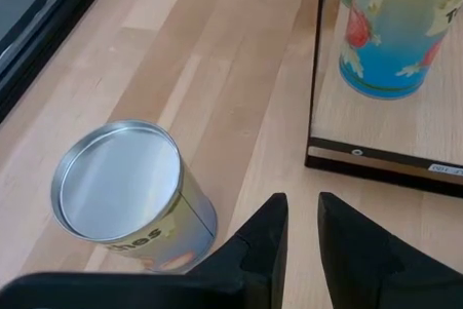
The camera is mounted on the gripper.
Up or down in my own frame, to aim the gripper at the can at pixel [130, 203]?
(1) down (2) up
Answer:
1
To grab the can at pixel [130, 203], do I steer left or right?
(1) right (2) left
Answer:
2
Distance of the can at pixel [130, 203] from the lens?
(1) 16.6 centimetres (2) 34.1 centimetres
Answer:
1
